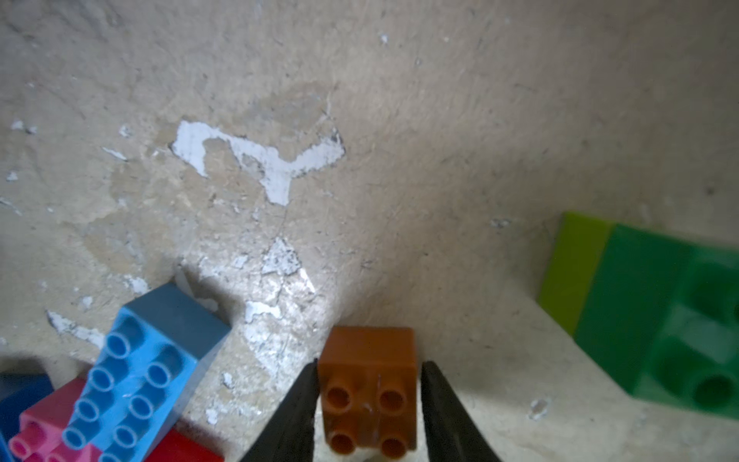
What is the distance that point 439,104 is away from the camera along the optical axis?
81 millimetres

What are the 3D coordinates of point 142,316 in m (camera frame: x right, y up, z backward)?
(-0.077, -0.028, -0.089)

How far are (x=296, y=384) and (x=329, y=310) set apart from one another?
0.086 feet

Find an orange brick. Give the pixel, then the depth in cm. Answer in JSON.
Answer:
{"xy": [368, 392], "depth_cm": 8.3}

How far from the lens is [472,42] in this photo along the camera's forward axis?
0.08 meters

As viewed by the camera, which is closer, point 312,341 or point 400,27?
point 400,27

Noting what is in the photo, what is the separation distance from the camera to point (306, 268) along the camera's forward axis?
0.10 m

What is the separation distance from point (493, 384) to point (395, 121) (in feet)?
0.32

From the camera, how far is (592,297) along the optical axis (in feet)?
0.22

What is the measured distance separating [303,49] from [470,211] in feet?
0.24

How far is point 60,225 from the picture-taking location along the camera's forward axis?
10.6 cm

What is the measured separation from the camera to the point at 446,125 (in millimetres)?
82

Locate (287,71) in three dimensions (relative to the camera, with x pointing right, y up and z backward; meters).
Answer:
(-0.026, 0.048, -0.084)

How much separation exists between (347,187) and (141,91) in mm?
79

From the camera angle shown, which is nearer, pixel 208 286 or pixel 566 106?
pixel 566 106

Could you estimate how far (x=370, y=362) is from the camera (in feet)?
0.27

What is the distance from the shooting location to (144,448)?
10.0 cm
